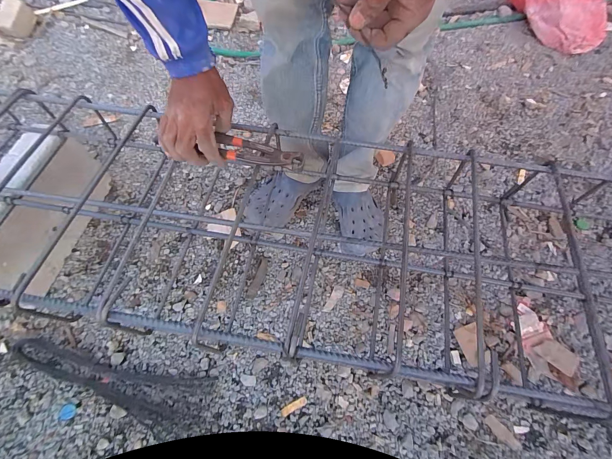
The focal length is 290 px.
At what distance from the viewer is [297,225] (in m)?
0.747

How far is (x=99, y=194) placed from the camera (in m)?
0.738

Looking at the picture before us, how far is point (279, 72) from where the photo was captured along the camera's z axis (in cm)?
53.1

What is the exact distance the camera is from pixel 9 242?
0.550 meters

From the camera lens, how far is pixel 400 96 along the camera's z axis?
52.2cm

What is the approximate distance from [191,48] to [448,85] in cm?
89.2

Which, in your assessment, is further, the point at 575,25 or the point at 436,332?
the point at 575,25

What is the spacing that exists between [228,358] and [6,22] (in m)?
1.443

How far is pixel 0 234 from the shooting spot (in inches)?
20.79

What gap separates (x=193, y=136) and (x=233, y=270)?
378 millimetres

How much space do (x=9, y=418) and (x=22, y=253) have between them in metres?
0.310

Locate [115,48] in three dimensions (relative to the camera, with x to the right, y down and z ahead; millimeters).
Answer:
(-708, -672, 1082)

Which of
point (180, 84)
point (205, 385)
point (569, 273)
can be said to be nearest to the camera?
point (180, 84)

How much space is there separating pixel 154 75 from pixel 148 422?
102.6 cm

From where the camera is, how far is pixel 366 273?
27.70 inches

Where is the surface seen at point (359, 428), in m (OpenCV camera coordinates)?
(0.103, 0.383, 0.559)

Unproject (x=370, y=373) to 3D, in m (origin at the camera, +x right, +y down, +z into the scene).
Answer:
(0.093, 0.205, 0.414)

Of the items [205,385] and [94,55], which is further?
[94,55]

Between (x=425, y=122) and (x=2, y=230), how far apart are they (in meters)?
1.044

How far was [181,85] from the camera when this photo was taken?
38.8cm

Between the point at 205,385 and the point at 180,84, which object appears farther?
the point at 205,385

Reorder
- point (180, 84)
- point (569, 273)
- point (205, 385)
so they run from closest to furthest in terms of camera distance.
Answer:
point (180, 84) → point (205, 385) → point (569, 273)

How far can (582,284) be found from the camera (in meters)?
0.683
